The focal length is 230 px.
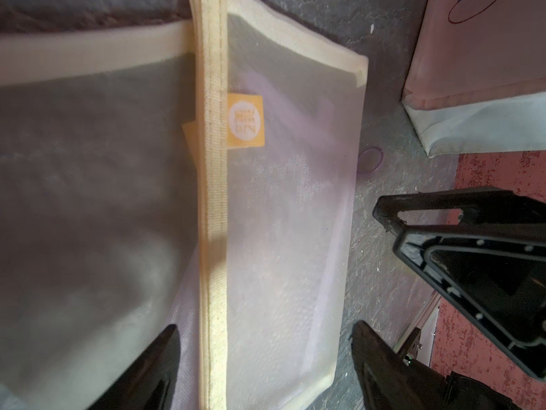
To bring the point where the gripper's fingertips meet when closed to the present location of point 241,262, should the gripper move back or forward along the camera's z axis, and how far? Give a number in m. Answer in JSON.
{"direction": "forward", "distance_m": 0.039}

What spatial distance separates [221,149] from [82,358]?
3.86 inches

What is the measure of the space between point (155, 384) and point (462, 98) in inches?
12.82

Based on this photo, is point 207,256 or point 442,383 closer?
point 207,256

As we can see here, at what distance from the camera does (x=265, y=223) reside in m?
0.138

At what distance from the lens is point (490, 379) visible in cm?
60.3

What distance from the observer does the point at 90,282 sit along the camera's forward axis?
90mm

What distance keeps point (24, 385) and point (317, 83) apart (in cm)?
19.6

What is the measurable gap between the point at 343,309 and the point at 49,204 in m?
0.250

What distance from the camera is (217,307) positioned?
10.7cm

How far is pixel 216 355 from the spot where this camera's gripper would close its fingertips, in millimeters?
34

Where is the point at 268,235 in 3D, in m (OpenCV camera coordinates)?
(-0.003, 0.017, 0.141)

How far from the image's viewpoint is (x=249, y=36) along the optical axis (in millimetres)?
110

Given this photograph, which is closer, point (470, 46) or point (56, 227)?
point (56, 227)

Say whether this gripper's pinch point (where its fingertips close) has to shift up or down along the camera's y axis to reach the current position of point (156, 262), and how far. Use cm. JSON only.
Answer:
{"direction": "up", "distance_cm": 2.5}

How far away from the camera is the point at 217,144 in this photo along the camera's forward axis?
0.091 m

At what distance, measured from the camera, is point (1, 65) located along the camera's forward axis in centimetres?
6.4

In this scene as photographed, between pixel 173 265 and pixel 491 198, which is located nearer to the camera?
pixel 173 265

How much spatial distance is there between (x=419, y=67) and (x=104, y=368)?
36.4cm

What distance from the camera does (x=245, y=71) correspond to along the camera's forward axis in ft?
0.370

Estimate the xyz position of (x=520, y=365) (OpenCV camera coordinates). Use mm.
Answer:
(113, 68, 108)

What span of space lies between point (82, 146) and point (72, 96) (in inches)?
0.61

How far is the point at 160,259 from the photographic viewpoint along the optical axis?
0.352 feet

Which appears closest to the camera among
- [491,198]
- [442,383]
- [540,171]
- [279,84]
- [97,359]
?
[97,359]

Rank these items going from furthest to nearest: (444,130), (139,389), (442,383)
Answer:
(442,383)
(444,130)
(139,389)

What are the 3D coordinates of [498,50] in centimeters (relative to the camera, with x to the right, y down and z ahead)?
(21.3, -13.6, 22.1)

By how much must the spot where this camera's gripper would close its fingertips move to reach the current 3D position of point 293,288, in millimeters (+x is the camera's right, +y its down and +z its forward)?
(17, 7, 72)
